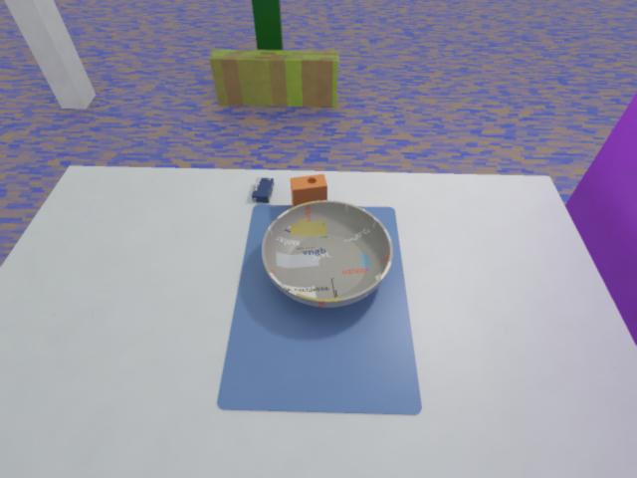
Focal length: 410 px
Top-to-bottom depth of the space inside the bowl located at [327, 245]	1.7 inches
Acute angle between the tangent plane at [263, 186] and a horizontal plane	0°
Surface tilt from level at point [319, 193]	90°
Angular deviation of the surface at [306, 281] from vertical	90°
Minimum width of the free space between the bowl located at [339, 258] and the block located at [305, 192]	0.9 inches
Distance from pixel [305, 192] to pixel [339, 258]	5.1 inches
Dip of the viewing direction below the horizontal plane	49°
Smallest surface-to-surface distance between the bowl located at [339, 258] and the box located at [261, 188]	3.4 inches
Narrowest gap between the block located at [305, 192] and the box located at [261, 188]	1.6 inches
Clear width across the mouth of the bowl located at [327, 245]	7.5 inches
